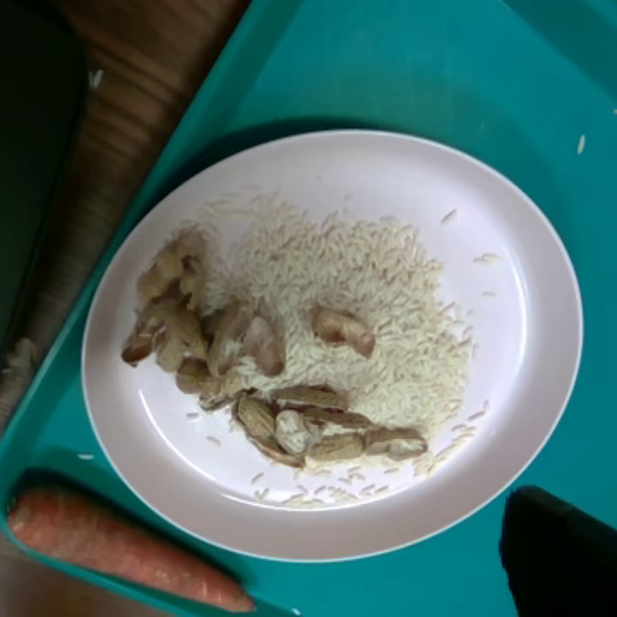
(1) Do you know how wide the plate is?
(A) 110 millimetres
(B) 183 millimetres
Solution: B
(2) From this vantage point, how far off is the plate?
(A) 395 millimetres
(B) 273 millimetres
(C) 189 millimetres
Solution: C
